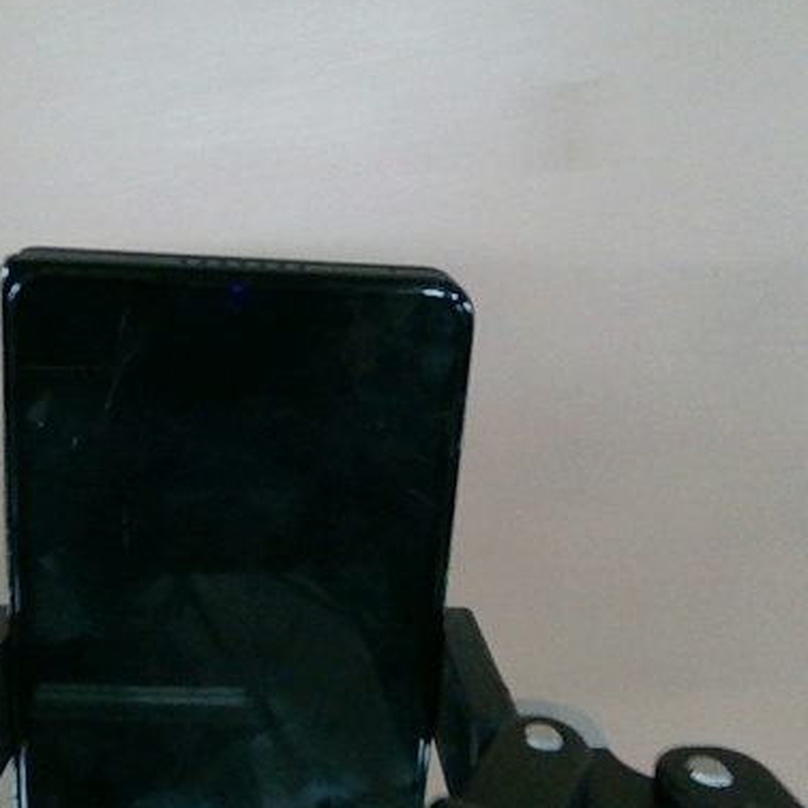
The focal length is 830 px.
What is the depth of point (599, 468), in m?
0.30
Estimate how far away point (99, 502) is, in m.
0.13
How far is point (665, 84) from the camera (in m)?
0.28
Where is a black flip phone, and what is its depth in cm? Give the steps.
Position in the image: (236, 431)
Endpoints: (9, 539), (449, 539)
Size in the image = 449 - 9 = 440 px
Actual size ~ 6.8 cm
Depth = focal length * actual size / size in the image = 830 * 6.8 / 440 = 12.8 cm
